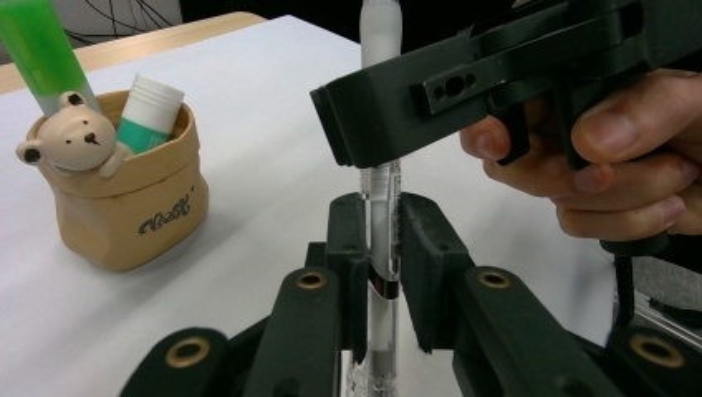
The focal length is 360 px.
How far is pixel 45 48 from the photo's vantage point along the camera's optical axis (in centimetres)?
16.3

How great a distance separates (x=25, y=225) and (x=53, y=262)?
0.038 metres

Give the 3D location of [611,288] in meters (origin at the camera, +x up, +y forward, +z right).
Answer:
(-0.067, 0.266, 0.194)

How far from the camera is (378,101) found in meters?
0.087

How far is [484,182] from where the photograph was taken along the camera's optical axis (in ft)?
1.091

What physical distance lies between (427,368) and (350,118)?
16.8cm

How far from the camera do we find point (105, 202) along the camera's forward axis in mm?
177

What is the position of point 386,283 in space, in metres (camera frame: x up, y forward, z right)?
(-0.022, 0.092, 0.009)

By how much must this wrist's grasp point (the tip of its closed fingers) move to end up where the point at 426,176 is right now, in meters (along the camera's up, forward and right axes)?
(0.028, 0.213, 0.059)

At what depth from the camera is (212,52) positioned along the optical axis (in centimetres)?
43.4

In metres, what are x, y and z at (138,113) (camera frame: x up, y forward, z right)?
(0.046, 0.190, -0.113)

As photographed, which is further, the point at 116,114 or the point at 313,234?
the point at 313,234

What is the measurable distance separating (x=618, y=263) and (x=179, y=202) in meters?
0.296

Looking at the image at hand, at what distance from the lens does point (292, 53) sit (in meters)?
0.464

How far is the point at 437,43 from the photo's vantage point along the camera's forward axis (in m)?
0.092

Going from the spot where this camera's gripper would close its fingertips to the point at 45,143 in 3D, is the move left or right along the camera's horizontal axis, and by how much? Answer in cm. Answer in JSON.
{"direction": "left", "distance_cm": 13.4}

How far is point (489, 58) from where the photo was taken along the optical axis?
0.309 ft

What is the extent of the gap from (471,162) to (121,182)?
0.291 meters

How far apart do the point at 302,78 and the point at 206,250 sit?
0.849ft

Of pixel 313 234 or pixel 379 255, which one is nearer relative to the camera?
pixel 379 255

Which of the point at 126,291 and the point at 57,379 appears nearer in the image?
the point at 57,379

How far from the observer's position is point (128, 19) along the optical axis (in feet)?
5.199

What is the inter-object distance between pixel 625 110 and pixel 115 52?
1.663 ft

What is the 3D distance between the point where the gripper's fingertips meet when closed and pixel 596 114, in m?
0.078

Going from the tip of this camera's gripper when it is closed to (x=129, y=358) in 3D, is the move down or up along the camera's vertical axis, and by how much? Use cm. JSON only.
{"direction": "down", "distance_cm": 7.3}

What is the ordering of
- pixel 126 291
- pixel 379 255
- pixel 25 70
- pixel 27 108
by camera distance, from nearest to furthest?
pixel 379 255 < pixel 25 70 < pixel 126 291 < pixel 27 108

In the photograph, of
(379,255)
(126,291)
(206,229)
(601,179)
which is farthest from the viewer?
(206,229)
